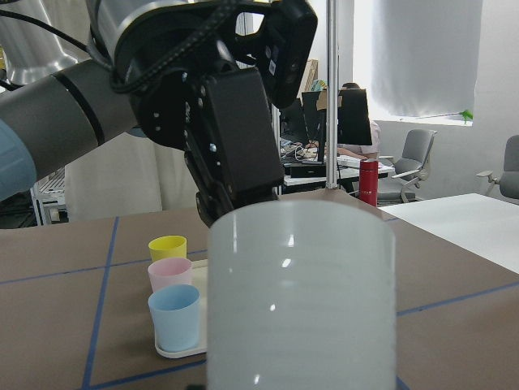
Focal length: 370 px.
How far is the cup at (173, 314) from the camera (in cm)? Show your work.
Physical size ≈ 9.7 cm
Opposite edges: (173, 285), (173, 351)
Size in the image = 351 - 285 = 66 px
Depth = focal length · physical size / size in the image = 370 · 9.7 / 66 = 54.4 cm
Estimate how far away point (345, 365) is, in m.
0.125
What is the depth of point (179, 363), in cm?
54.4
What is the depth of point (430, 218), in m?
1.374
